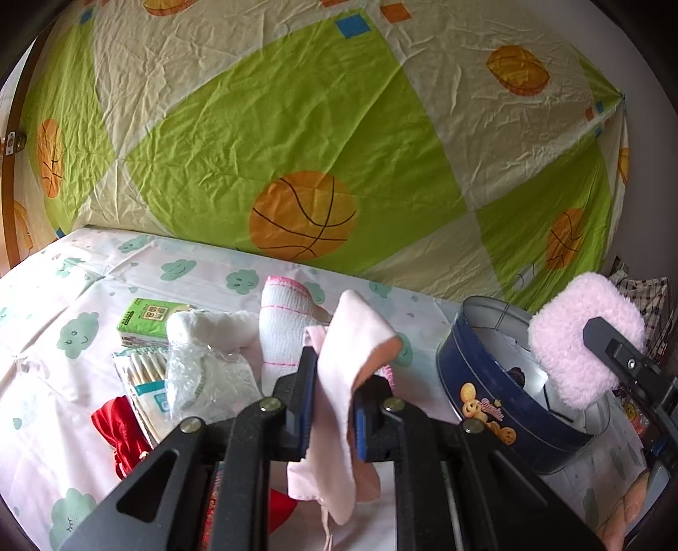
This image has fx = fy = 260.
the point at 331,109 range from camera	271 millimetres
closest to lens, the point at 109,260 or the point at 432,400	The point at 432,400
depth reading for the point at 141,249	325 millimetres
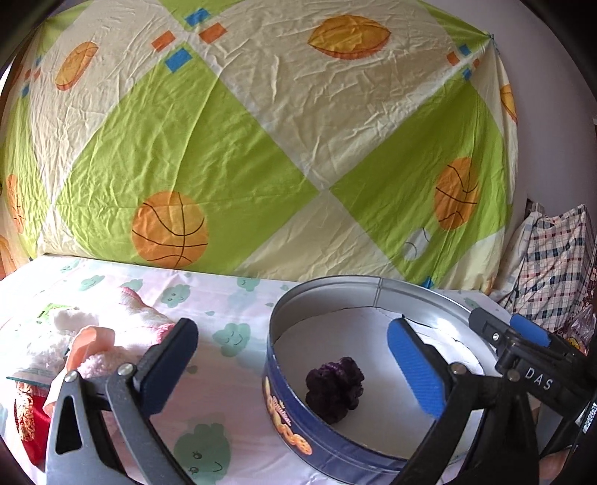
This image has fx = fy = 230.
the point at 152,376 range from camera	64 millimetres
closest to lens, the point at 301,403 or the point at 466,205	The point at 301,403
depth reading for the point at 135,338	166 millimetres
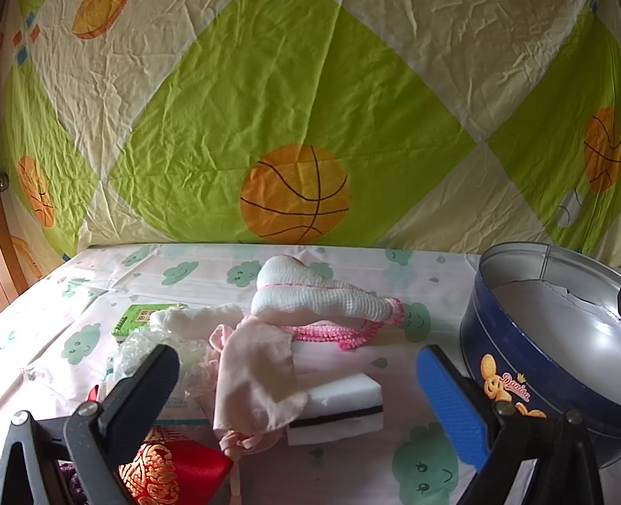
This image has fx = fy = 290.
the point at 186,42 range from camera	274 millimetres
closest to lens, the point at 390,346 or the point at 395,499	The point at 395,499
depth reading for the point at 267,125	324 millimetres
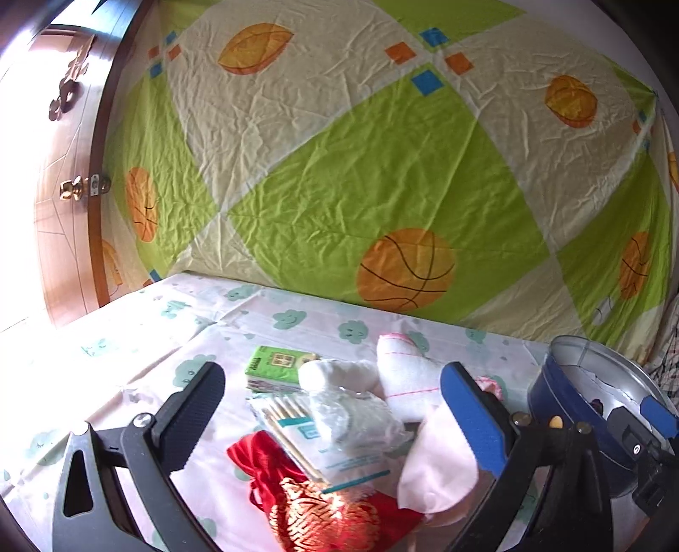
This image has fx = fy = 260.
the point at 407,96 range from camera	281 millimetres
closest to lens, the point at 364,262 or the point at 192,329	The point at 192,329
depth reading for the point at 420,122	292 millimetres
